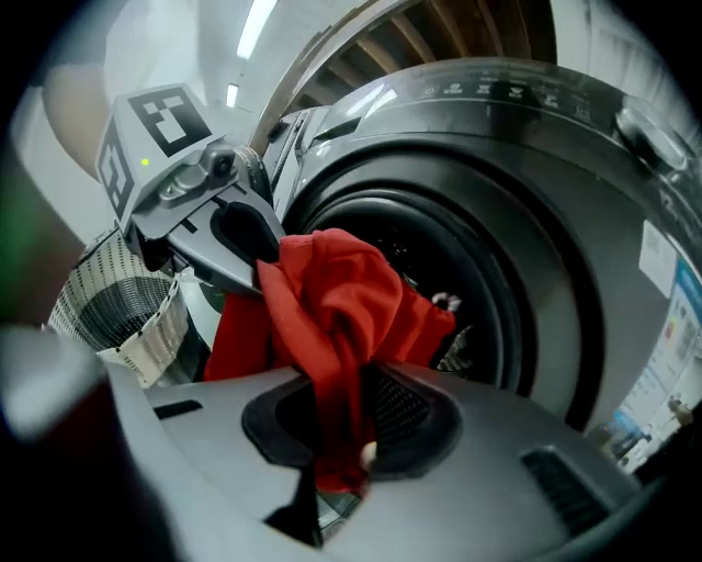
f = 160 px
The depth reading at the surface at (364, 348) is 94 mm.
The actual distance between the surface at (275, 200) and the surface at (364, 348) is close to 703 mm.
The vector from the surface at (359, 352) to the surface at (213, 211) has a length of 154 mm.
